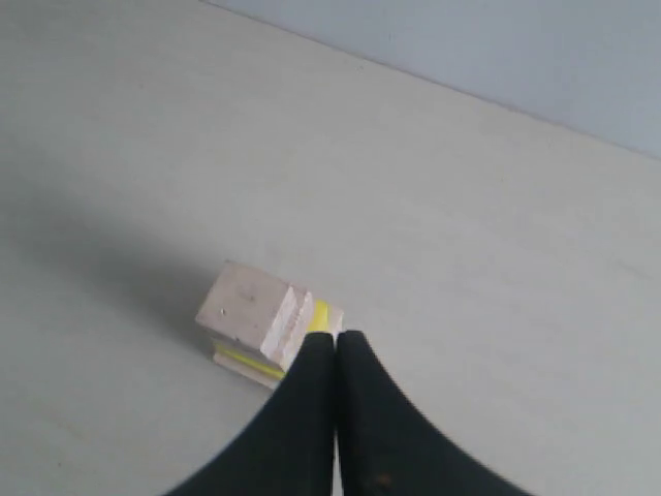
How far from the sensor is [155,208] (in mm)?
547

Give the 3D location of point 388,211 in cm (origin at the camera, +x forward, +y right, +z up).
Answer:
(54.2, 6.4, 1.7)

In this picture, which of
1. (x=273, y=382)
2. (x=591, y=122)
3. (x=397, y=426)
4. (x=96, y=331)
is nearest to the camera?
(x=397, y=426)

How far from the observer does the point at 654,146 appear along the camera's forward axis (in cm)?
54.5

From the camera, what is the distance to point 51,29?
64.3cm

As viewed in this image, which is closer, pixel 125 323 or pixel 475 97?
pixel 125 323

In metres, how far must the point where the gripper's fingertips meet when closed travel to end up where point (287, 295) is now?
0.182

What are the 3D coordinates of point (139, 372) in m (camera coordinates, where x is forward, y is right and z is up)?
(0.482, -0.177, -0.136)

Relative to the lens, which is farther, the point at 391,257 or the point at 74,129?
the point at 74,129

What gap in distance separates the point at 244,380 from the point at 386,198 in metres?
0.235

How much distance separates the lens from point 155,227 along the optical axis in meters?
0.538

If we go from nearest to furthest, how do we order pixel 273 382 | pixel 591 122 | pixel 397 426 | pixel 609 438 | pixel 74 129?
pixel 397 426
pixel 273 382
pixel 609 438
pixel 591 122
pixel 74 129

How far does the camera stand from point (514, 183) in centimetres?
55.2

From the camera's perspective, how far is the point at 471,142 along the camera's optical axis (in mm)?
573

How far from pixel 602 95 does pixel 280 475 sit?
0.551 meters

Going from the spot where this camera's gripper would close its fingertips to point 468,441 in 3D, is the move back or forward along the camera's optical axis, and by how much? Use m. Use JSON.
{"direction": "forward", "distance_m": 0.333}

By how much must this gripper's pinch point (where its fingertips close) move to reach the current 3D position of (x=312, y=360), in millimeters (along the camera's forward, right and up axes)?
(-19, -5, 8)

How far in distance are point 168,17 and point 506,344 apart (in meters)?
0.554

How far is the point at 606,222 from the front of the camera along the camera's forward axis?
1.749 feet

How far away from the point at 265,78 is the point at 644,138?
1.385ft

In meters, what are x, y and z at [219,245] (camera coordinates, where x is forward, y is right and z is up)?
(0.529, -0.114, -0.018)

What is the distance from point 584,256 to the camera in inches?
20.43

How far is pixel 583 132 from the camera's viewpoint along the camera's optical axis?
0.571 metres

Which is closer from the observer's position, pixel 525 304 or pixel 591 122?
pixel 525 304

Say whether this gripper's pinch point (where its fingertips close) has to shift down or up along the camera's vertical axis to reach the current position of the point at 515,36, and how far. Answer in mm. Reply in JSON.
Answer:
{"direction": "up", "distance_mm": 216}

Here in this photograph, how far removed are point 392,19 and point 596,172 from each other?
0.900 feet

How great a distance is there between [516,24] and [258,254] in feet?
1.089
